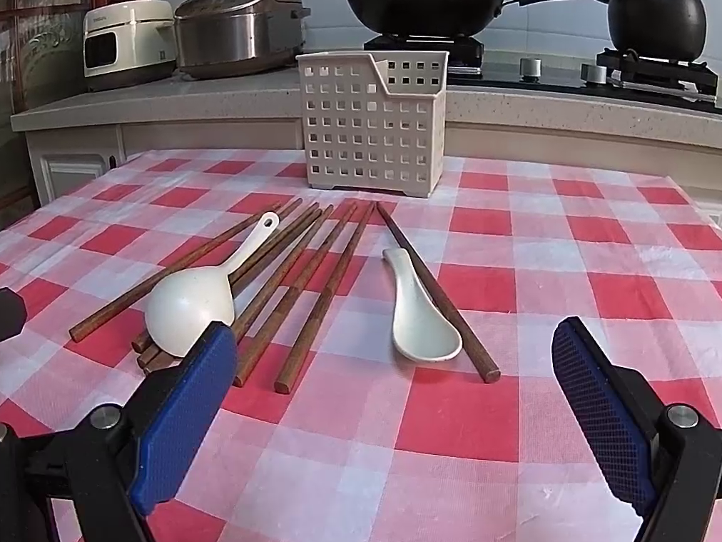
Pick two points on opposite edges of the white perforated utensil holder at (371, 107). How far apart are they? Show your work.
Physical size ≈ 14.4 cm
Edge pixels: (372, 52), (372, 188)
Apparent size = 188 - 52 = 136 px
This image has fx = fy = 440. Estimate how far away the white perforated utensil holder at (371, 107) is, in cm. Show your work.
Depth = focal length × physical size / apparent size = 440 × 14.4 / 136 = 46.6 cm
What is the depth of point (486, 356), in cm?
22.9
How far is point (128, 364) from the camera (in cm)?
21.6
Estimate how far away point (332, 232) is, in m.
0.38
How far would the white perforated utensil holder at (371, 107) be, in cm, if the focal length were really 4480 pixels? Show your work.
Depth = focal length × physical size / apparent size = 4480 × 14.4 / 136 = 474.4 cm
